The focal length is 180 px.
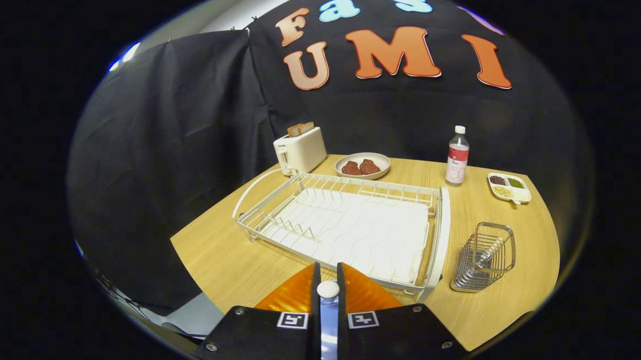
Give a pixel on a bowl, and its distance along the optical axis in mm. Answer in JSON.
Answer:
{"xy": [363, 165], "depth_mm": 616}

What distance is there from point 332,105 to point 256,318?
87.9 centimetres

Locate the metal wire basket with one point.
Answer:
[483,257]

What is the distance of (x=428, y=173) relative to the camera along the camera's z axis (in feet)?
1.678

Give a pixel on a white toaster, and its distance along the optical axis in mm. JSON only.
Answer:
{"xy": [299, 150], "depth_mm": 598}

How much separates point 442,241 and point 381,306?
136 mm

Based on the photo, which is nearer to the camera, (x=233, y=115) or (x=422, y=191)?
(x=422, y=191)

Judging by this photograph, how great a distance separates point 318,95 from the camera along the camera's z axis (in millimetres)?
800

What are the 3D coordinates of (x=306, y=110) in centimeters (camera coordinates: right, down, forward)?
(-7.8, -42.7, 89.7)

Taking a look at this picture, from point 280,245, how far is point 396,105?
67.4cm

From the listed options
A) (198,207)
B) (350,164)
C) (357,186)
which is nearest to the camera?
(357,186)

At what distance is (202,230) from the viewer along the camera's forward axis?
1.485 feet

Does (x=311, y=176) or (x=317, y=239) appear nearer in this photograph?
(x=317, y=239)

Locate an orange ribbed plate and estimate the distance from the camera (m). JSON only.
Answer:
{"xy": [366, 295], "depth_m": 0.085}

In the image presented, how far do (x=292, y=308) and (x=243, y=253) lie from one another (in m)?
0.330

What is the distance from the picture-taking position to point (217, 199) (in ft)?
3.093

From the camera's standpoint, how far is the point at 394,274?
0.771ft

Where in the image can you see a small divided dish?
[509,187]

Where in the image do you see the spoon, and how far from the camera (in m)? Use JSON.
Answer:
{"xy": [328, 289], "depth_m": 0.093}

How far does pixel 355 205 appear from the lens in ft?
1.386

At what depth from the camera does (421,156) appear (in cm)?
65.3

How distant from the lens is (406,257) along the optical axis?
0.848ft

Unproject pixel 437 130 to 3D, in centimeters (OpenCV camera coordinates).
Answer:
(43.3, -22.5, 55.6)
